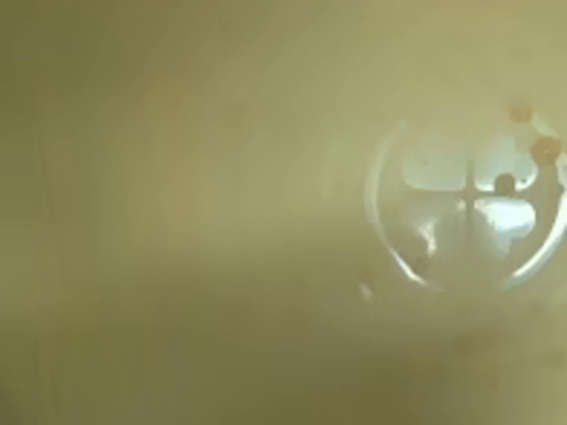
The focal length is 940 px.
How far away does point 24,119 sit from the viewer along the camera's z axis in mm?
152

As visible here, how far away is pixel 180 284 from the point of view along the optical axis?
156 mm

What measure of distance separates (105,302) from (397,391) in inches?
2.00

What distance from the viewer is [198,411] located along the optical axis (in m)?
0.16

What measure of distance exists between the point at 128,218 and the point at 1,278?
0.071 ft

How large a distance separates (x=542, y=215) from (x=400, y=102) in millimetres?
31

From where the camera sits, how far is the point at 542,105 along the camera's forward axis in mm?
156

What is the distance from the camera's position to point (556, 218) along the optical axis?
0.16 m

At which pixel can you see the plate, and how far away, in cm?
[435, 203], 15.8 cm

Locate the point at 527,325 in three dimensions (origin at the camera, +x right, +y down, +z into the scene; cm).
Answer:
(4.3, 2.0, 16.0)

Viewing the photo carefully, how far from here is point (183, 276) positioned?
15.6cm

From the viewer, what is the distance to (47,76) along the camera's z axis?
15.1cm

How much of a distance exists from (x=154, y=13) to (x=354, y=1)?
3.1cm

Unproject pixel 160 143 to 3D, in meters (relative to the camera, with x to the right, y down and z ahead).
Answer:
(-0.019, -0.011, 0.154)

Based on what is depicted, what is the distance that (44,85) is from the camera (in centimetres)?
15.2
